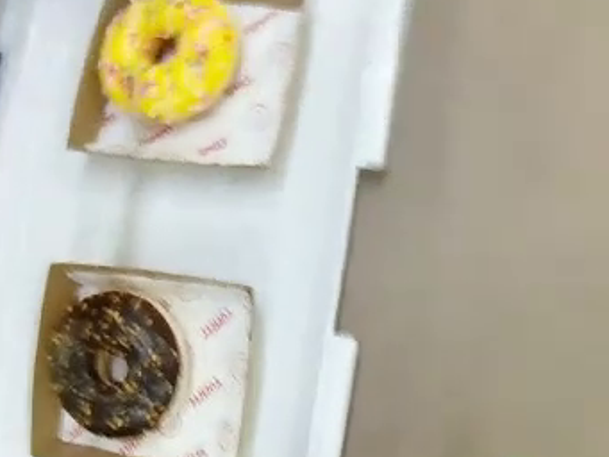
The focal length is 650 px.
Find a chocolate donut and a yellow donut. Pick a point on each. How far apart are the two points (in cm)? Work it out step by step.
Chocolate donut: at (113, 354), depth ≈ 38.9 cm
Yellow donut: at (168, 52), depth ≈ 39.6 cm
Offset in the image plane ≈ 19.7 cm
Depth offset = 39.6 - 38.9 = 0.7 cm
Straight-line distance = √(offset in the image plane² + depth offset²) = √(19.7² + 0.7²) = 19.7 cm
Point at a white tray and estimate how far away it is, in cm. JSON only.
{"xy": [268, 229], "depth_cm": 39.2}
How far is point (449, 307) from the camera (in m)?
0.372
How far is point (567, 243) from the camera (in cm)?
35.9
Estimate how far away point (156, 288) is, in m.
0.403
